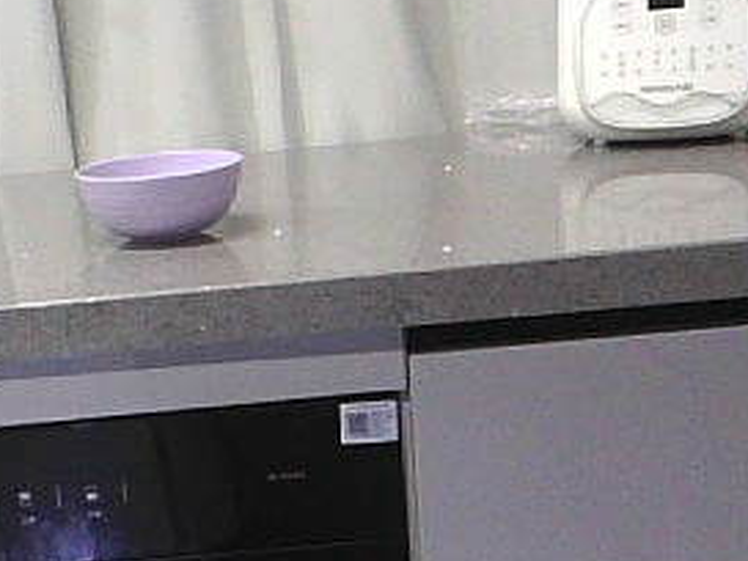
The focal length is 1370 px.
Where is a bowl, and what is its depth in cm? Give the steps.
Pixel: (149, 196)
Edge pixels: (85, 202), (236, 191)
Span in the image = √((236 - 85)² + (202 - 191)²) = 151 px
Real span ≈ 11.5 cm
Depth = focal length · real span / span in the image = 1370 · 11.5 / 151 = 104.3 cm
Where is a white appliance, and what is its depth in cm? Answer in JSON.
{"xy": [675, 23], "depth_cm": 120.0}
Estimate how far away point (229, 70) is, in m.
1.49
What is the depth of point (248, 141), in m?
1.51
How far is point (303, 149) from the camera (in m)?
1.48
